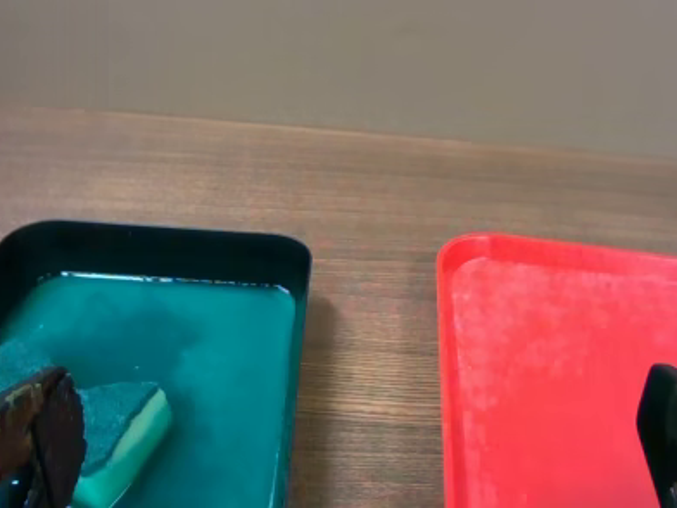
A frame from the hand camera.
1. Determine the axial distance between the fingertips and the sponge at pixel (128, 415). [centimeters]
11 centimeters
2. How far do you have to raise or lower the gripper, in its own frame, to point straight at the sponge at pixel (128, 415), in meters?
down by 0.12 meters
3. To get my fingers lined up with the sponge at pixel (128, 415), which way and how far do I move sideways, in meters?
left by 0.10 meters
